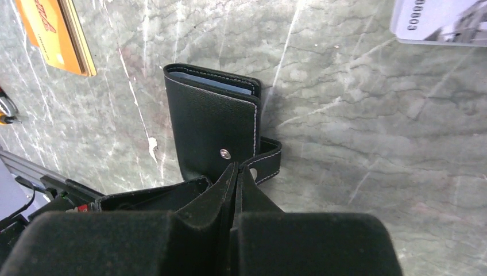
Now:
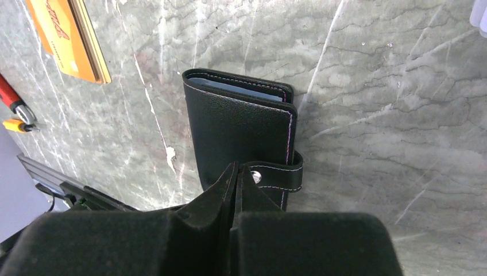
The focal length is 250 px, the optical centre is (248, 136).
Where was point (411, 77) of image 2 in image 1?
[354, 74]
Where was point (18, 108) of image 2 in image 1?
[0, 100]
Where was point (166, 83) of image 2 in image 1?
[149, 77]
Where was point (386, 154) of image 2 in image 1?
[338, 140]
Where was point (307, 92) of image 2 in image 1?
[272, 86]
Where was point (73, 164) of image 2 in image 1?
[55, 156]
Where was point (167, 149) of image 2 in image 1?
[150, 139]
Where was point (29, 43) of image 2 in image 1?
[13, 35]
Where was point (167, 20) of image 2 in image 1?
[151, 18]
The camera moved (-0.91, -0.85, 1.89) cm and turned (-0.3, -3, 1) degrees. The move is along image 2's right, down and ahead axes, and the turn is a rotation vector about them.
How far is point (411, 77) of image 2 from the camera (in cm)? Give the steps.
In image 1: (354, 74)
Lens distortion: small
Without the rotation = (354, 74) rotated by (0.3, 3, -1) degrees = (369, 69)
Parallax in x = 369 - 411 = -42 px
Pixels from centre = 369 - 248 = 121 px
Depth = (focal length · move right - pixels from centre · move ahead) / parallax = (250 · (-0.91) - 121 · 1.89) / (-42) = (-227.5 - 228.69) / (-42) = -456.19 / (-42) = 10.9 cm
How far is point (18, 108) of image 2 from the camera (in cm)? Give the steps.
In image 1: (0, 100)
Lens distortion: small
Without the rotation = (0, 100) rotated by (0.3, 3, -1) degrees = (24, 104)
Parallax in x = 24 - 18 = 6 px, too small to triangulate
Estimated depth ≈ 36.8 cm
